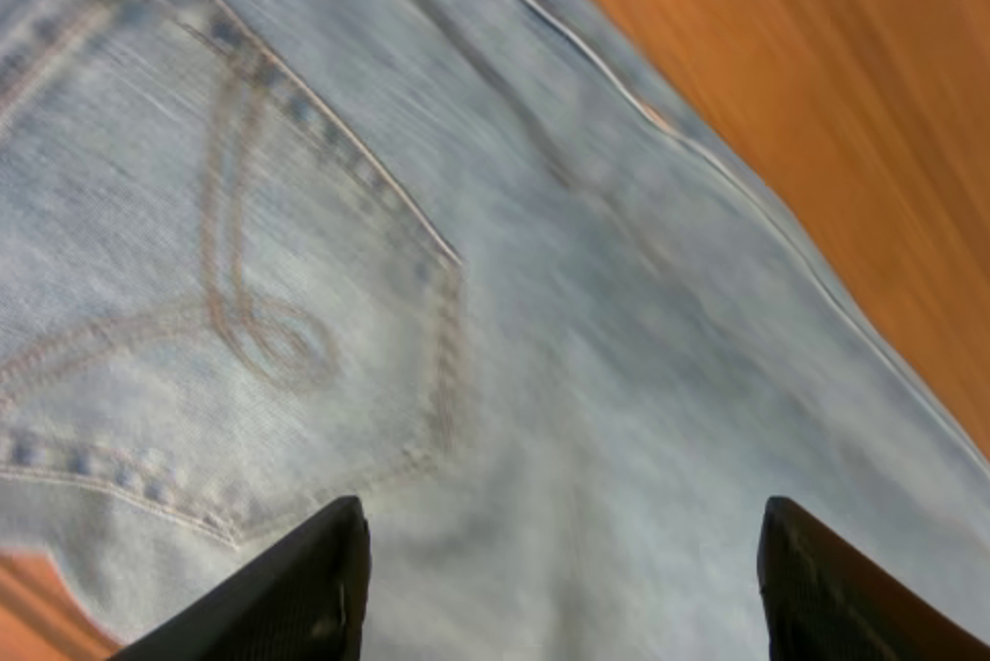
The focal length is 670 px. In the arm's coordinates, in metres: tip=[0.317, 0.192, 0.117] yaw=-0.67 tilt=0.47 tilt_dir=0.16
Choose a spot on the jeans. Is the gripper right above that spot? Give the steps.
Jeans: at (352, 248)
Where the gripper would land: (438, 350)
Offset right in the image ~ -0.027 m
Offset up in the image ~ 0.034 m
Image right, in the arm's axes = (cos(yaw), sin(yaw)) = (cos(-0.67), sin(-0.67)) = (0.784, -0.621)
Image up, in the arm's axes = (-sin(yaw), cos(yaw)) = (0.621, 0.784)
Move = offset right * image right + offset up * image up = -0.027 * (0.784, -0.621) + 0.034 * (0.621, 0.784) = (0.000, 0.043) m
New position = tip + move = (0.317, 0.192) + (0.000, 0.043) = (0.317, 0.235) m
Distance to move = sqrt(0.000**2 + 0.043**2) = 0.043 m
Lined up (within 0.02 m)? 0.043 >= 0.02, so no
